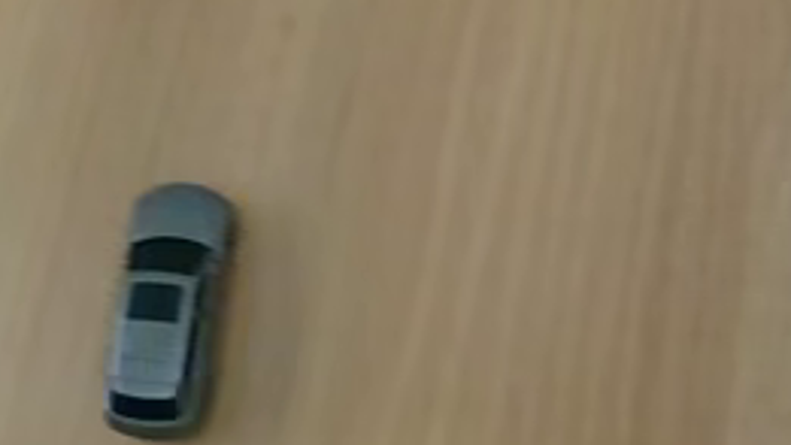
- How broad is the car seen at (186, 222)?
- around 2.4 cm
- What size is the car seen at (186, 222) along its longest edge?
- around 6.7 cm
